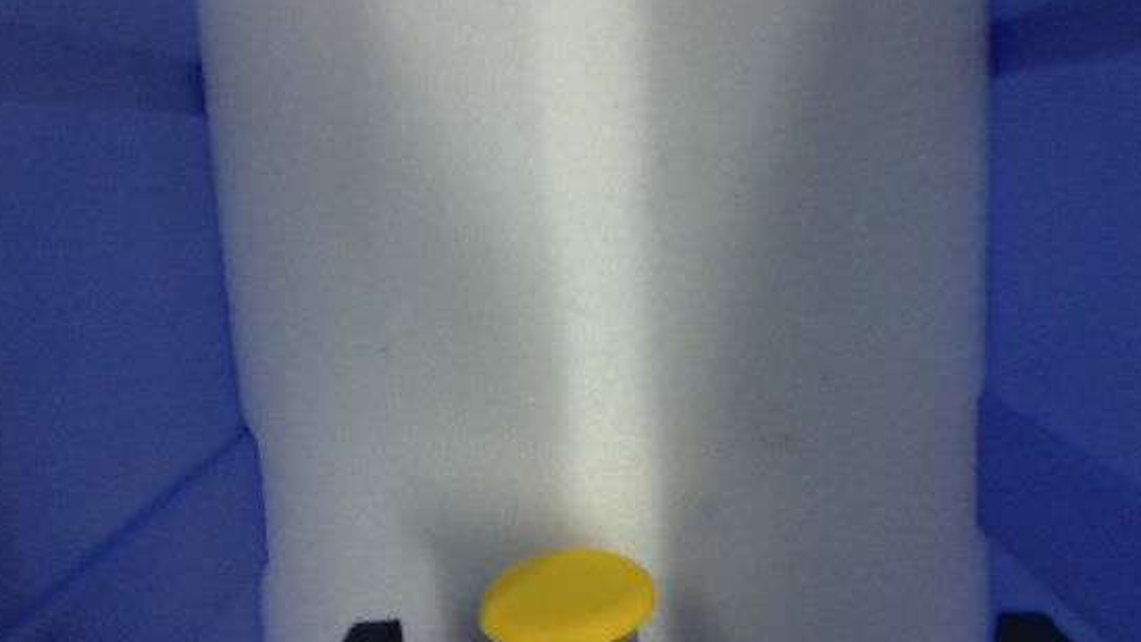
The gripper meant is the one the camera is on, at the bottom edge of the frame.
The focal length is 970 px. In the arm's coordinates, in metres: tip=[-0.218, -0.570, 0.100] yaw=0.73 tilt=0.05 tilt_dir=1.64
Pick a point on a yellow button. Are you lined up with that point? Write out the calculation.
Yellow button: pixel (569, 603)
Spot straight below the gripper: (664, 512)
Offset right in the image ≈ -0.023 m
Offset up in the image ≈ -0.013 m
Image right, in the arm's axes = (cos(yaw), sin(yaw)) = (cos(0.73), sin(0.73)) = (0.745, 0.667)
Image up, in the arm's axes = (-sin(yaw), cos(yaw)) = (-0.667, 0.745)
Move = offset right × image right + offset up × image up = -0.023 × (0.745, 0.667) + (-0.013) × (-0.667, 0.745) = (-0.008, -0.025) m
Target = tip + move = (-0.218, -0.570) + (-0.008, -0.025) = (-0.226, -0.595) m
Distance to move = √((-0.008)² + (-0.025)²) = 0.026 m
Lined up (within 0.02 m)? 0.026 ≥ 0.02, so no
